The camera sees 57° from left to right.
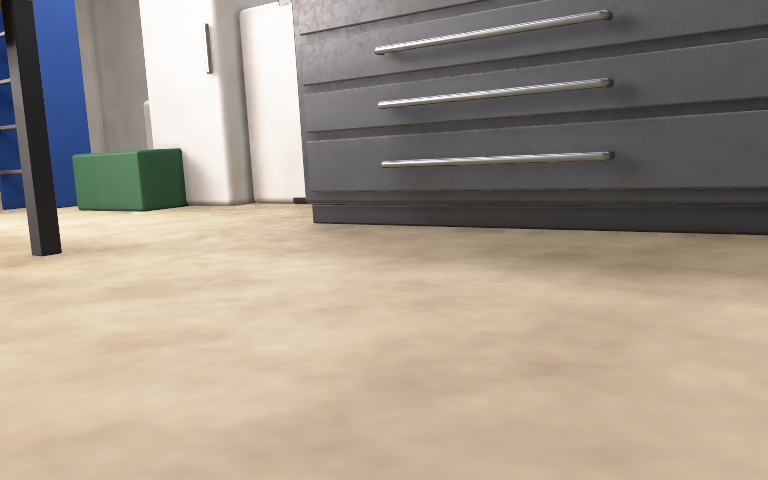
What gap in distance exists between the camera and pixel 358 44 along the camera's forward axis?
8.443 feet

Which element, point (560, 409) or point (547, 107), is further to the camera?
point (547, 107)

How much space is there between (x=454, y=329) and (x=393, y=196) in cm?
149.1

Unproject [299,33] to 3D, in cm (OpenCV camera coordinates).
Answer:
(-32.4, -79.1, 273.5)

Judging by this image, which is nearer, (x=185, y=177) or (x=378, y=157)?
(x=378, y=157)

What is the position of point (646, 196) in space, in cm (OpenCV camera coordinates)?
(75.4, -12.5, 205.1)

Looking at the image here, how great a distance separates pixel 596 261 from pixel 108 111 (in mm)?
7502

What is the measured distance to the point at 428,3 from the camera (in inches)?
93.56

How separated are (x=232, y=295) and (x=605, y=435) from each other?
97.2 cm

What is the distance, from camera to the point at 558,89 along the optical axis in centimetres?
208.1

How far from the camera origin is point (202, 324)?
4.153ft

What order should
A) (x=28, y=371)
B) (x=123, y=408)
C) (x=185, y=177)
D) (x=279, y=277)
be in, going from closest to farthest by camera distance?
(x=123, y=408) → (x=28, y=371) → (x=279, y=277) → (x=185, y=177)

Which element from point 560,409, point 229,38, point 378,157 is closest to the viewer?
point 560,409

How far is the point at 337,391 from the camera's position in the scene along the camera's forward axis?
0.877m

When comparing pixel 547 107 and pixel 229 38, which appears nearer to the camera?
pixel 547 107

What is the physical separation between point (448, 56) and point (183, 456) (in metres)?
1.886

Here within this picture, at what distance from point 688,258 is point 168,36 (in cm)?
342.7

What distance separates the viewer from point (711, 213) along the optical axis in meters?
1.972

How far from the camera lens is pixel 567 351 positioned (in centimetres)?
98.5

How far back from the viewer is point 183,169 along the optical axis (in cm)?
425.4

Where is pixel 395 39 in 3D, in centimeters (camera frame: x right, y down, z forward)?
(4.0, -69.5, 247.5)

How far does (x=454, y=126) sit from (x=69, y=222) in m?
2.226

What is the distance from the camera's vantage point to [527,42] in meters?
2.187
